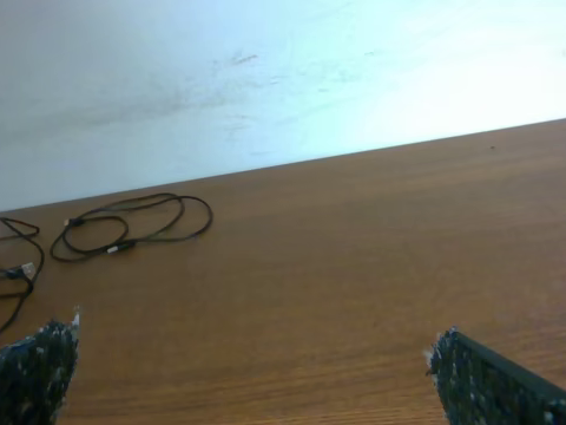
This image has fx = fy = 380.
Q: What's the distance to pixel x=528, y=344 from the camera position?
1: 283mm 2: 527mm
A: 1
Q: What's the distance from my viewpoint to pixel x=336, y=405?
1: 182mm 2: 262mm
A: 2
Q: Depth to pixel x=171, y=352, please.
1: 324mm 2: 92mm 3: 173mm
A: 1
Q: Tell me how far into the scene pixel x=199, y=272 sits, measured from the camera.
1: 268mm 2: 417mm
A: 2
